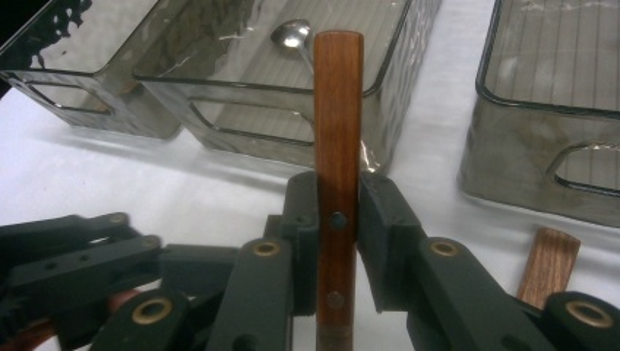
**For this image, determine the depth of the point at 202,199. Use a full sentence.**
The camera sees the point at 202,199 at a depth of 9.0 inches.

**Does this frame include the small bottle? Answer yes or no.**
No

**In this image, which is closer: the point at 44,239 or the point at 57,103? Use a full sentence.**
Of the point at 57,103 and the point at 44,239, the one nearer the lens is the point at 44,239.

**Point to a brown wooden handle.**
337,110

